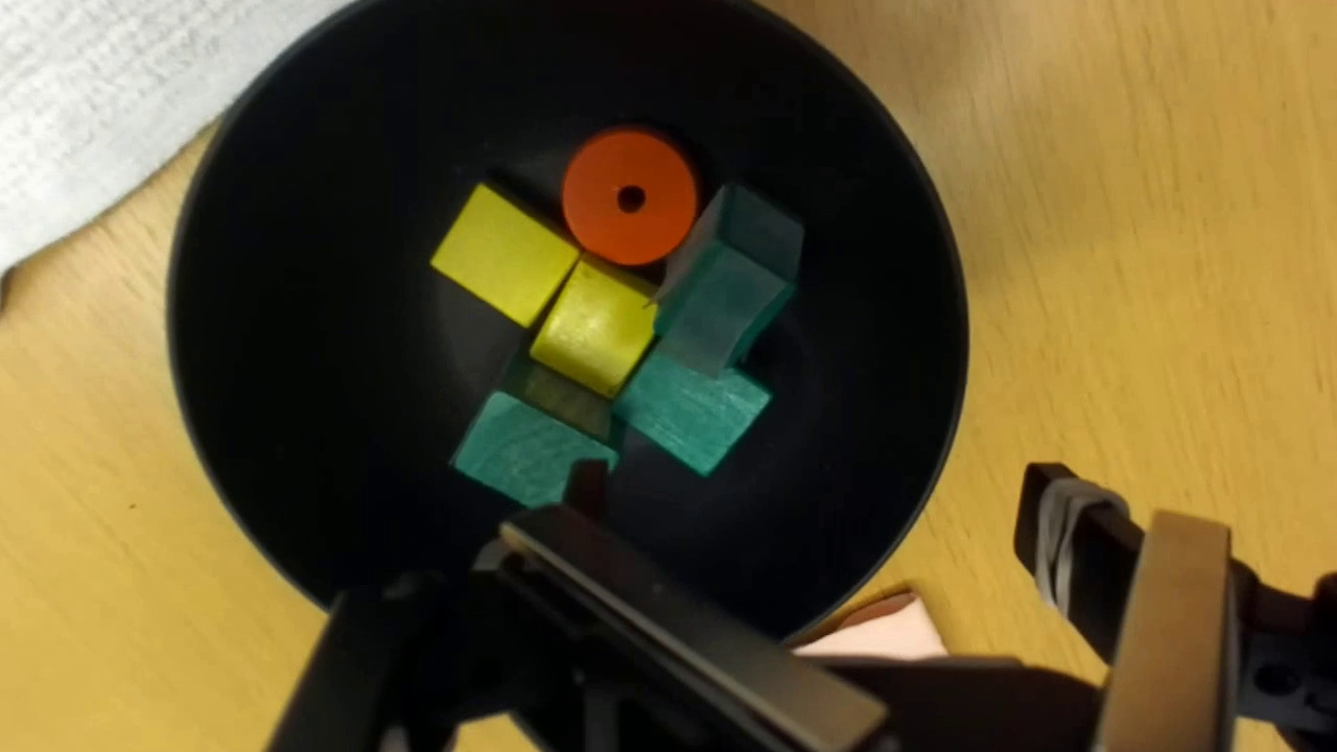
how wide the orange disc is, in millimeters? approximately 35 mm
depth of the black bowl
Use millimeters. approximately 200 mm
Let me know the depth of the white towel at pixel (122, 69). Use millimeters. approximately 200 mm
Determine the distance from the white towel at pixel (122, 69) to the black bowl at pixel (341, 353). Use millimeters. approximately 94 mm
